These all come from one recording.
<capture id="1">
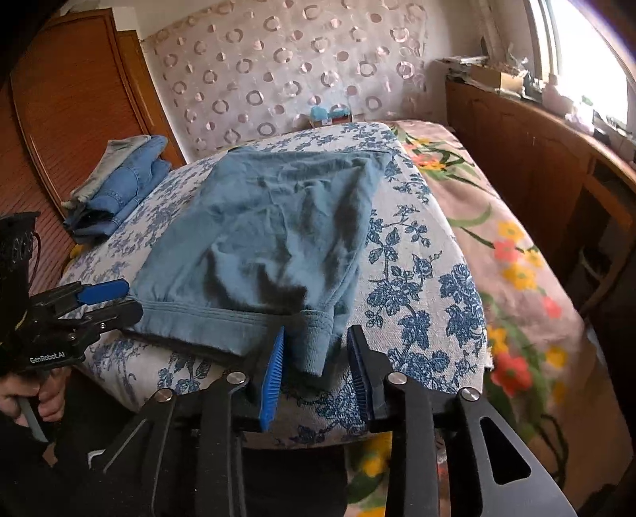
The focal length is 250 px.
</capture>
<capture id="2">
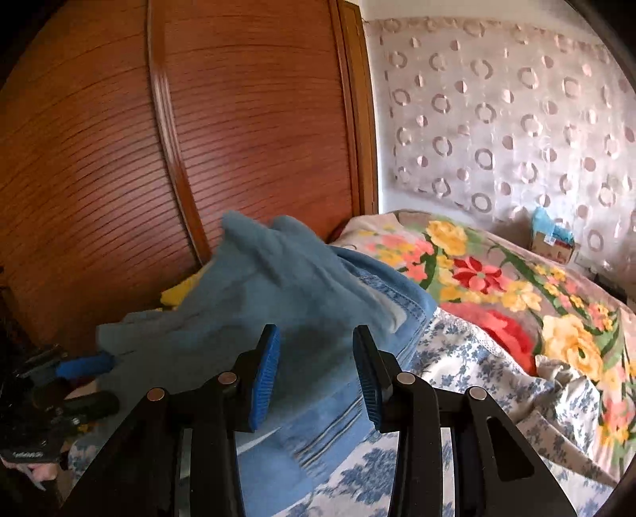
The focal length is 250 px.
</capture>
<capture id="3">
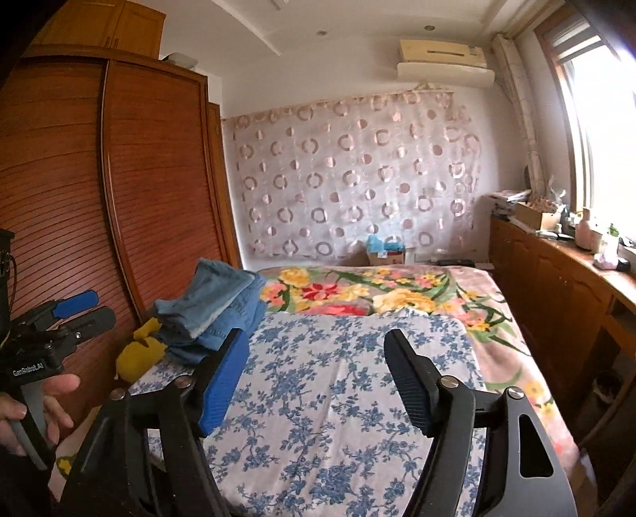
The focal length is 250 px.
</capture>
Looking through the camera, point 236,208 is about 239.8 cm away.
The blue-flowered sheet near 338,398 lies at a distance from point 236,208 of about 236.3 cm.
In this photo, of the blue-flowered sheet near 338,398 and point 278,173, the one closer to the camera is the blue-flowered sheet near 338,398.
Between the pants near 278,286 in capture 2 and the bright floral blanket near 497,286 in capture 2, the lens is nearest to the pants.
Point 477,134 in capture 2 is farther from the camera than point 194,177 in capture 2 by 52.8 cm.
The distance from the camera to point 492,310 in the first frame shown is 42.0 cm.
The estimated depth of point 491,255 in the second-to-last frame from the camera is 79.2 cm.
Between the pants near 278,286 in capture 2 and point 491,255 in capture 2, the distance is 93.3 cm.
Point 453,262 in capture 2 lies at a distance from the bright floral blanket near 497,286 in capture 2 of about 18.7 cm.
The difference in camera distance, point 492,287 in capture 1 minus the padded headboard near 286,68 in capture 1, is -111.5 cm.
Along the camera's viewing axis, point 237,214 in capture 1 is 23.1 cm out.
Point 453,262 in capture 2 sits 80.2 cm from the camera.
